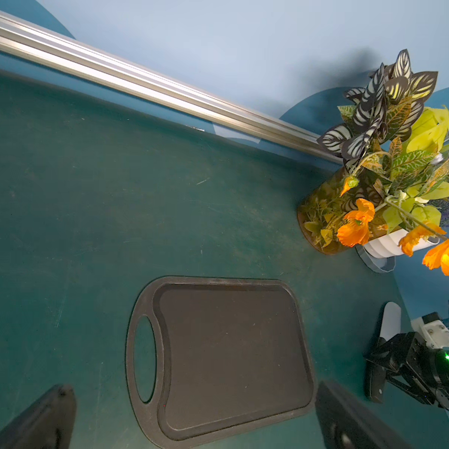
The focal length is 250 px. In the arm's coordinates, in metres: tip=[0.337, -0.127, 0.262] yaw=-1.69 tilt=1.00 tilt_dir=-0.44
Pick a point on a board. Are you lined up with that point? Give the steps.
Board: pixel (230, 349)
Spot straight below the gripper: (105, 372)
Offset right in the image ~ 0.173 m
Offset up in the image ~ 0.028 m
Image right, in the arm's axes = (cos(yaw), sin(yaw)) = (cos(-1.69), sin(-1.69)) = (-0.119, -0.993)
Image up, in the arm's axes = (-sin(yaw), cos(yaw)) = (0.993, -0.119)
Move = offset right * image right + offset up * image up = 0.173 * (-0.119, -0.993) + 0.028 * (0.993, -0.119) = (0.007, -0.175) m
Target = tip + move = (0.337, -0.127) + (0.007, -0.175) = (0.344, -0.302) m
Distance to move = sqrt(0.007**2 + (-0.175)**2) = 0.175 m
Lined up (within 0.02 m)? 0.175 >= 0.02, so no
